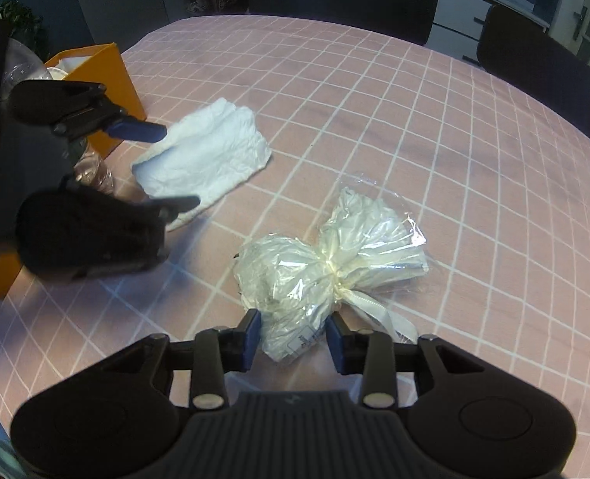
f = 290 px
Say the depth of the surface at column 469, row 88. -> approx. 34.4 cm
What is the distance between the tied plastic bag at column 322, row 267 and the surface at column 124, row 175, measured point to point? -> approx. 25.2 cm
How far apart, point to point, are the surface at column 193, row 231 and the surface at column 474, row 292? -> approx. 23.7 cm
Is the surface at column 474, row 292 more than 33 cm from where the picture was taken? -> no
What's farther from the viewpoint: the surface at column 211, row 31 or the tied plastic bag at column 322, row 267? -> the surface at column 211, row 31
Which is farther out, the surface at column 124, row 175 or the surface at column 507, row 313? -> the surface at column 124, row 175
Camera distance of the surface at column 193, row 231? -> approx. 23.4 cm
